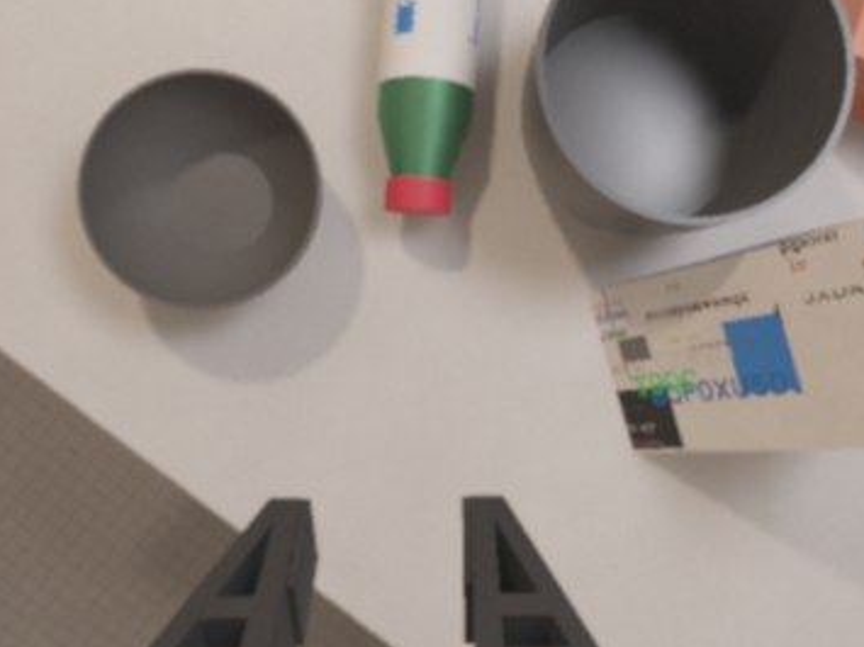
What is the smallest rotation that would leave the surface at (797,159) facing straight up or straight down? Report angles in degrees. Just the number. 89
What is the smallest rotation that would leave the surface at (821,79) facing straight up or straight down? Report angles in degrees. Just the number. 89
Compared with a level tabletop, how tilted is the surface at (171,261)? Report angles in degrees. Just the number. 44
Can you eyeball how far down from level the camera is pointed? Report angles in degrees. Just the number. 89
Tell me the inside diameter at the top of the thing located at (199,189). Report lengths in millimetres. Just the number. 98
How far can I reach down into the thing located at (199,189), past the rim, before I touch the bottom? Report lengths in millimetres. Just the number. 40
